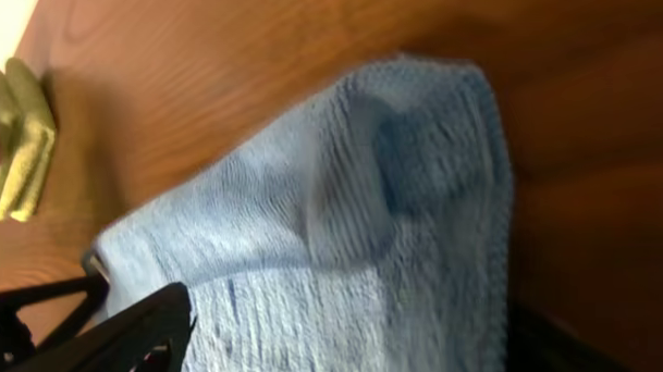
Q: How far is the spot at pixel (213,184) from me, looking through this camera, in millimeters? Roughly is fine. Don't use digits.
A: One hundred forty millimetres.
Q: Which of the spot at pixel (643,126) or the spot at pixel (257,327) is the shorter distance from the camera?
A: The spot at pixel (643,126).
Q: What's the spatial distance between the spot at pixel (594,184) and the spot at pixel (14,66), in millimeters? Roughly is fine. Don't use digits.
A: Five hundred forty-one millimetres.
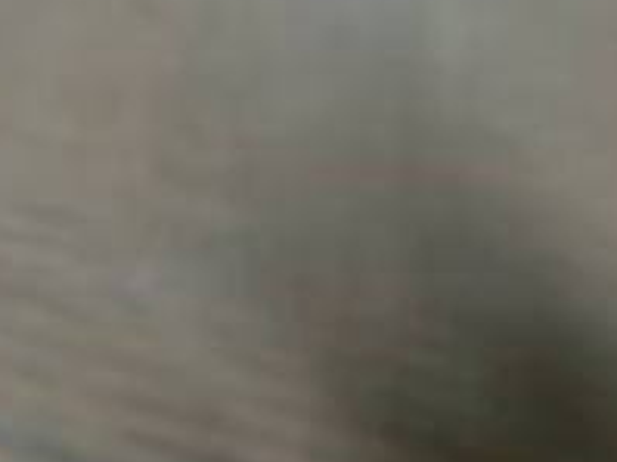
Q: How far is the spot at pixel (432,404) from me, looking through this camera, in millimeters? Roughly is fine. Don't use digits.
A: Two hundred five millimetres.
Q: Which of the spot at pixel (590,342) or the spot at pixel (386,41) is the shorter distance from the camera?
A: The spot at pixel (590,342).
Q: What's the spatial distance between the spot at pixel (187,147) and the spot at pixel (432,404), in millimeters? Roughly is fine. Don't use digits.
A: Seventy-nine millimetres.
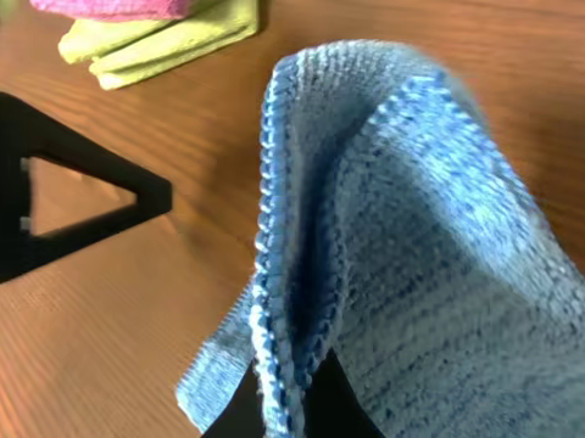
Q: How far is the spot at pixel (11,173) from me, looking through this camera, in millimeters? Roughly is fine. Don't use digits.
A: One hundred thirty-two millimetres.
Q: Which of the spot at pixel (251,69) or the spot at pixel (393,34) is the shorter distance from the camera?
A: The spot at pixel (393,34).
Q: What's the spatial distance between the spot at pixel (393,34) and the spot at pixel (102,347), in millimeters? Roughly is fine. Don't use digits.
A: Two hundred seventy-six millimetres.
